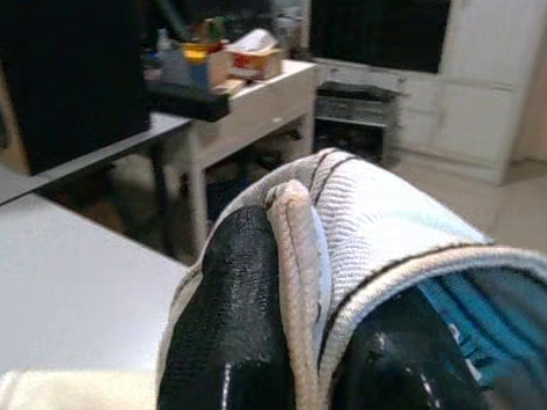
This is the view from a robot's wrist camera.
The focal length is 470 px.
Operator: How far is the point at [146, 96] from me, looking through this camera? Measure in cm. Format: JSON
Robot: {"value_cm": 89.2}
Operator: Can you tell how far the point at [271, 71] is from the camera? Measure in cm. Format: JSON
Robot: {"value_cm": 122.0}
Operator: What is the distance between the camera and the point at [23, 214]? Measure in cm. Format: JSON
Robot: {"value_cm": 65.9}
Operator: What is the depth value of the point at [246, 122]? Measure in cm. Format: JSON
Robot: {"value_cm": 113.4}
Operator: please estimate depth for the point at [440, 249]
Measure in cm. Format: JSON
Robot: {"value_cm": 6.7}
